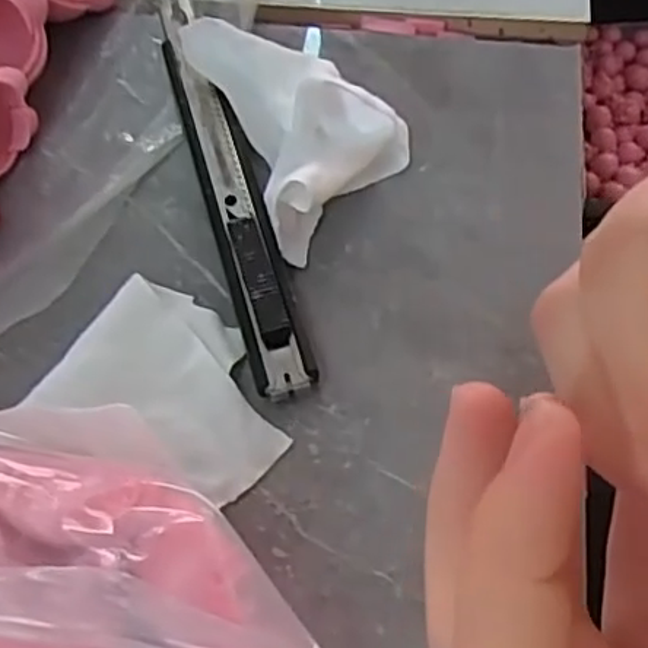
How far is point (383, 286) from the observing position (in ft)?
0.701

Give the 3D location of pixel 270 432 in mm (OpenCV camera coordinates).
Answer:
(-13, 26, 195)

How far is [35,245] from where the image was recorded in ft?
0.732

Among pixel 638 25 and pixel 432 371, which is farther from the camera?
pixel 638 25

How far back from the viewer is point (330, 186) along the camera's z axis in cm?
20.6

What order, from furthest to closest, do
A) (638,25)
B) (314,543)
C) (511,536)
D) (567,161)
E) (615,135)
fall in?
1. (638,25)
2. (615,135)
3. (567,161)
4. (314,543)
5. (511,536)

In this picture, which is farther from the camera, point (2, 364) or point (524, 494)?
point (2, 364)

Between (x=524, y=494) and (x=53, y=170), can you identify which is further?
(x=53, y=170)

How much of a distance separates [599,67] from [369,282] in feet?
3.145

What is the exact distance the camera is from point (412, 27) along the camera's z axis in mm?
258

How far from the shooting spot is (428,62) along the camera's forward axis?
25.0 centimetres

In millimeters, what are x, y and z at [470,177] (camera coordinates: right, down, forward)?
(41, -41, 230)

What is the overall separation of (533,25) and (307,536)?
0.173 metres

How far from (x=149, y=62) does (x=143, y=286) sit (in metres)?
0.082

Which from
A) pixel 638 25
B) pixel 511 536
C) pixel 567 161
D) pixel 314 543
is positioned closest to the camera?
pixel 511 536

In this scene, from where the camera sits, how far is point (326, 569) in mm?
181

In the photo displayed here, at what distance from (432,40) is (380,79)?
0.026 m

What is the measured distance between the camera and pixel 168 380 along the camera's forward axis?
0.650 feet

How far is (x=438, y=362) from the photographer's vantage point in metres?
0.204

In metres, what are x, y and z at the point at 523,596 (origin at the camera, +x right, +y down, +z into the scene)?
(0.025, 0.034, 0.099)

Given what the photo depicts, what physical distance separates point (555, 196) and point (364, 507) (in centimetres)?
10.1

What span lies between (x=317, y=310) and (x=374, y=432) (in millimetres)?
36

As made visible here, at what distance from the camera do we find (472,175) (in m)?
0.230
